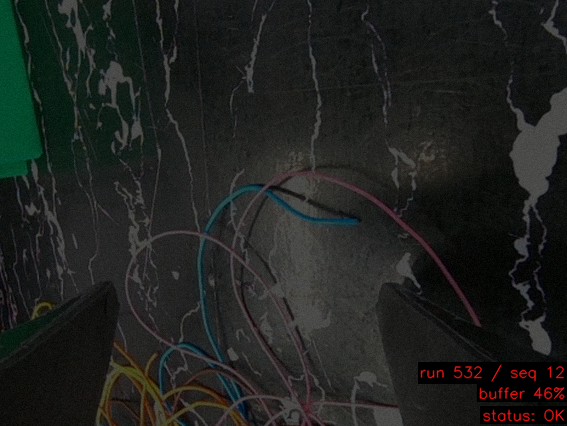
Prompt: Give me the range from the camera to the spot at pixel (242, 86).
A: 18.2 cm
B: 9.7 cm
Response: A

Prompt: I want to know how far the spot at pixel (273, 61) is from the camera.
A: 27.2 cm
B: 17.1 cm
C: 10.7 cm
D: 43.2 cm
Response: B

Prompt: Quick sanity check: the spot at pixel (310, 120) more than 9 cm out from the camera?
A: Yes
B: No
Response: A

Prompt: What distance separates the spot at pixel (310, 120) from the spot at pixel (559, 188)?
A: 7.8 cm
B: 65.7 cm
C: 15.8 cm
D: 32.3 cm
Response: A

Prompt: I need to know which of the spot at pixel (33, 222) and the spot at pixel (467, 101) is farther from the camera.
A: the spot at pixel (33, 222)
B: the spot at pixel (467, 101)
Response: A

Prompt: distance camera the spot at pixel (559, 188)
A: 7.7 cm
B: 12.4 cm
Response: B

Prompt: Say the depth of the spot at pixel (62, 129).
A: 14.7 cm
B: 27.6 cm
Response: B

